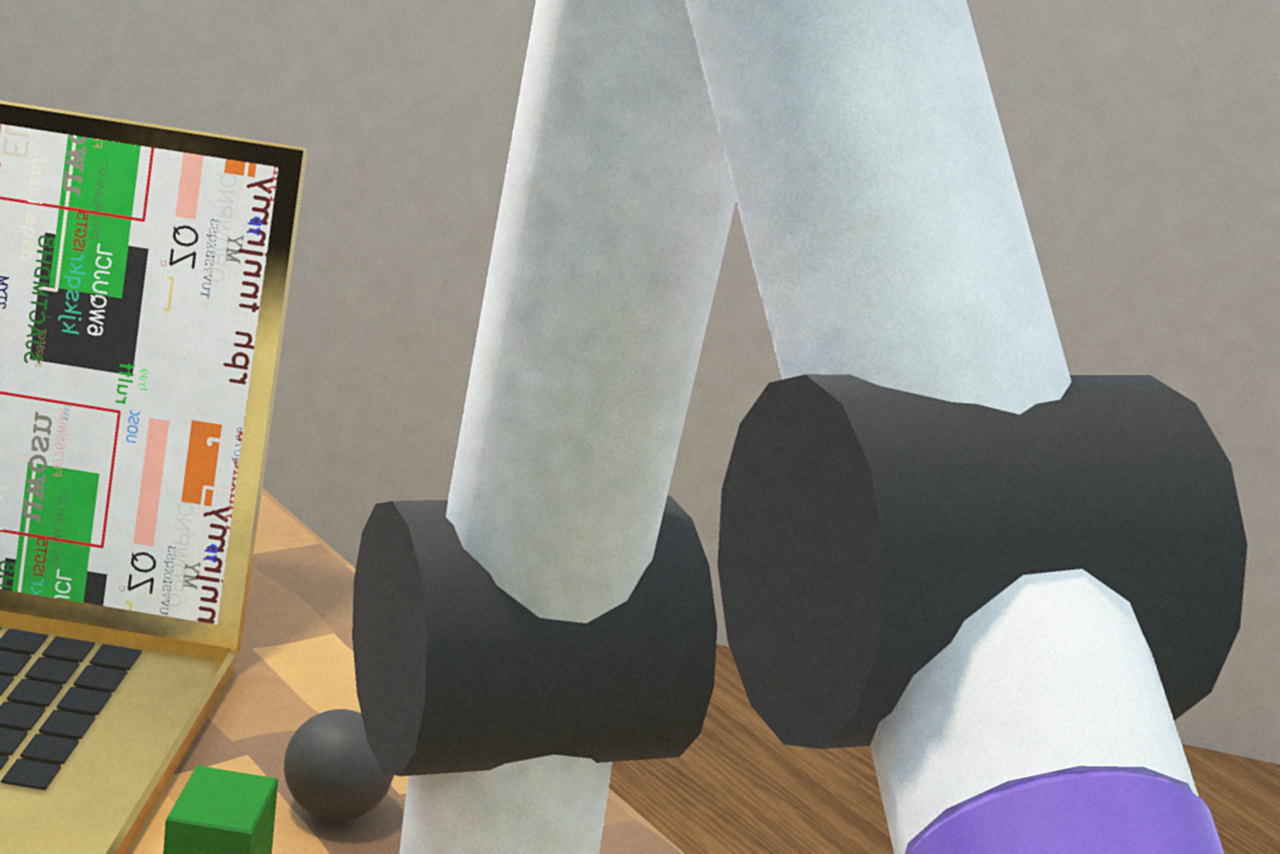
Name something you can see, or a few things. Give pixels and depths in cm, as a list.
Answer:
- ball [334, 767]: 77.2 cm

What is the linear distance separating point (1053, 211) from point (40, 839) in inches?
86.58

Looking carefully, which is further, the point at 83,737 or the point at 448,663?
the point at 83,737

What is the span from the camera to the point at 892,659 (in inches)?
16.94

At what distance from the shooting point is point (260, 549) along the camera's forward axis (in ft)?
3.29

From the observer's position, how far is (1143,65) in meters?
2.69

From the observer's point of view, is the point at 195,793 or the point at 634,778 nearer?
the point at 195,793

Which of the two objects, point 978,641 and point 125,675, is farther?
point 125,675

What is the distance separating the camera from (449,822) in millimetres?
634

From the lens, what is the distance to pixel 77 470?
87.7cm

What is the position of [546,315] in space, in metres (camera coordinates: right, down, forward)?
(-0.024, -0.028, 0.561)

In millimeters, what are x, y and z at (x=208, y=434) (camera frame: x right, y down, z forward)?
(-171, 3, 872)

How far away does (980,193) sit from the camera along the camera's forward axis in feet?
1.52

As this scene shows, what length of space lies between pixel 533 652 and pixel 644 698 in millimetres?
37

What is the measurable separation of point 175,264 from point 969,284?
482mm

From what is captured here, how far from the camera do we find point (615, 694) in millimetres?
613

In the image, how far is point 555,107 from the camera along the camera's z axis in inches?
21.24

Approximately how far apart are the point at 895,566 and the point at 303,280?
264.5 cm
